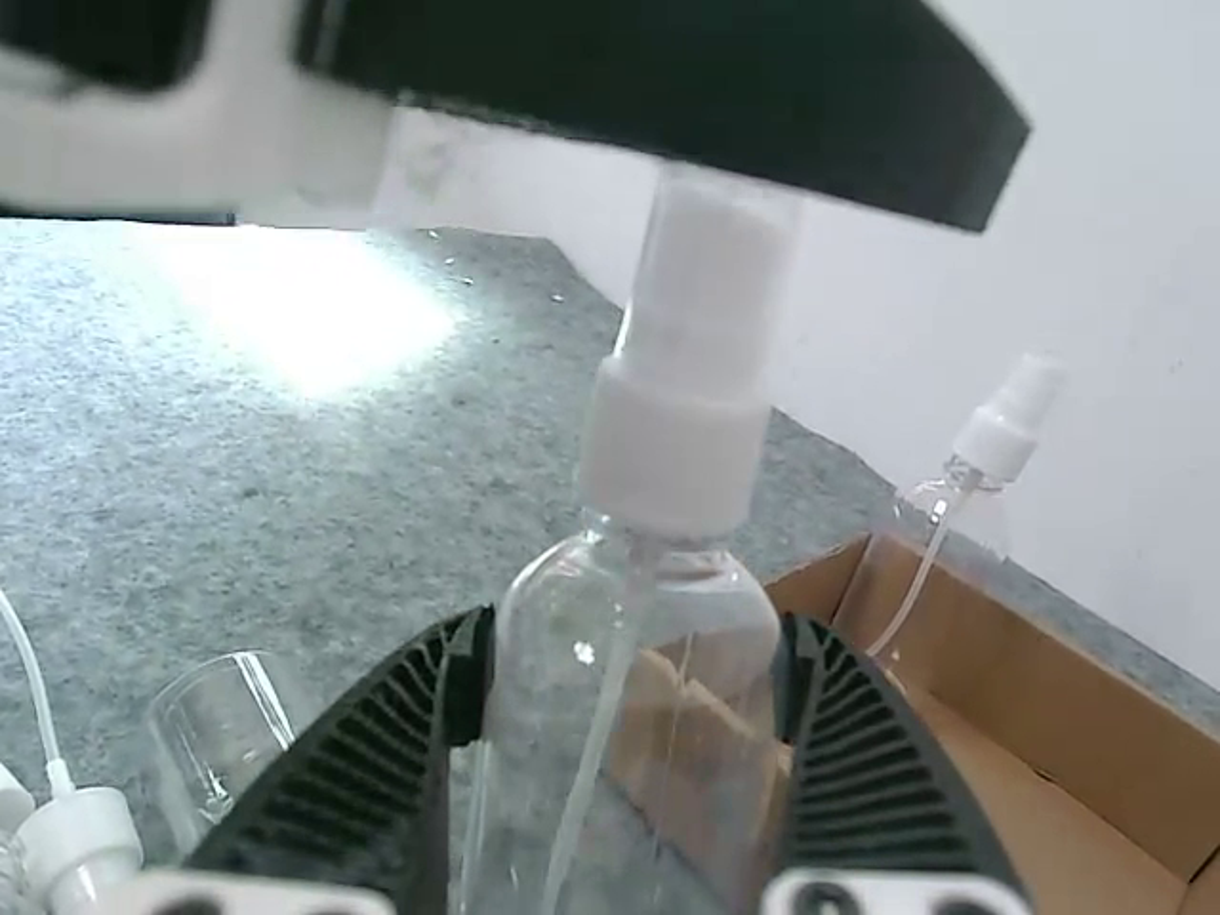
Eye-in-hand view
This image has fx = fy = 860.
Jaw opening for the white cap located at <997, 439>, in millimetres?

About 18 millimetres, judging by the image.

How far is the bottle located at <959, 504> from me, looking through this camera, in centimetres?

Roughly 28.7 centimetres from the viewpoint.

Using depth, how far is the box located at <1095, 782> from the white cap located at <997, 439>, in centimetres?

Roughly 13.6 centimetres in a straight line.

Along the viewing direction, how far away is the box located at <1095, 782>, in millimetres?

Roughly 309 millimetres from the viewpoint.

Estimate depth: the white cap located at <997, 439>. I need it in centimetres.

Estimated at 27.5 centimetres.

